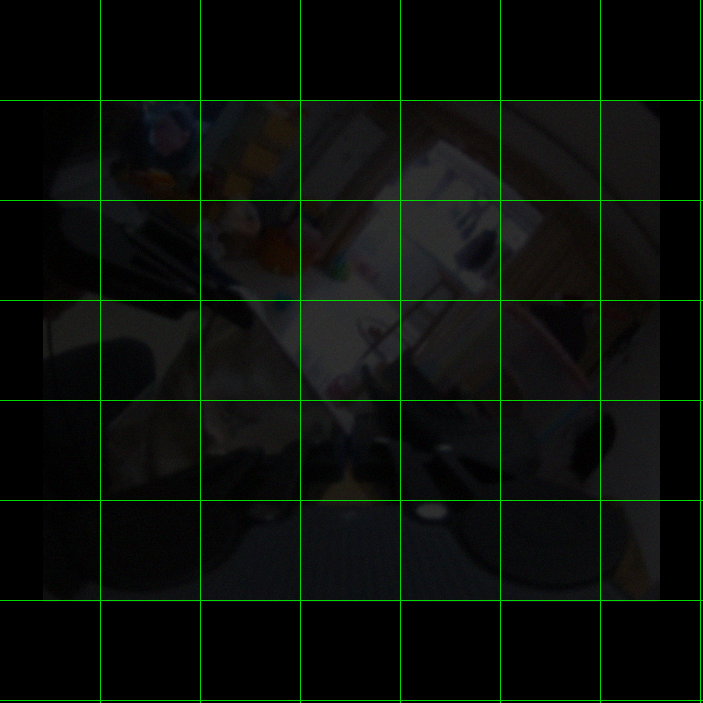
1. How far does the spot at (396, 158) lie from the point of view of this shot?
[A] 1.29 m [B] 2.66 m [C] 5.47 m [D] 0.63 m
[B] 2.66 m
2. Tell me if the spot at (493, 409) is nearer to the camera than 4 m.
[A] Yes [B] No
[A] Yes
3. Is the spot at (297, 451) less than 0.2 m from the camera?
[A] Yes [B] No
[A] Yes
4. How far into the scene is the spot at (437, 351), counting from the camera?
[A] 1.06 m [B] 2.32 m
[B] 2.32 m
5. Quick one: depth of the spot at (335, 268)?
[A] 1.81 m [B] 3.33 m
[B] 3.33 m
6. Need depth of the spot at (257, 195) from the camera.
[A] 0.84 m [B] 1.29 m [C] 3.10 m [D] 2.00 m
[D] 2.00 m
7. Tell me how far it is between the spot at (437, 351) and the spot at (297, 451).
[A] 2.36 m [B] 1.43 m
[A] 2.36 m
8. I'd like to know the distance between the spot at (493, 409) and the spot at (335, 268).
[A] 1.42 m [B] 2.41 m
[B] 2.41 m
